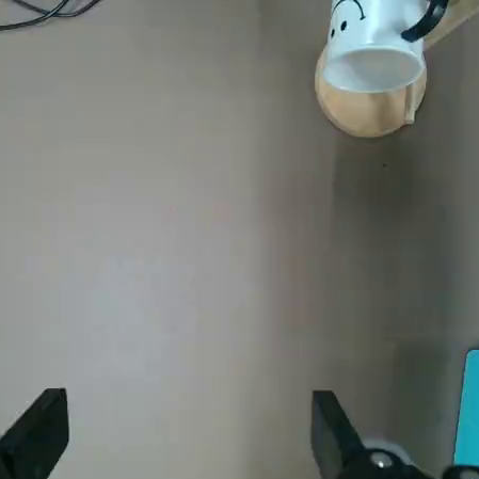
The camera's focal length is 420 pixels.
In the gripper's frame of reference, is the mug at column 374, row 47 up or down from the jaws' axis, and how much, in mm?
213 millimeters up
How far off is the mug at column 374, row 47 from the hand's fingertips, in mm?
353 millimeters
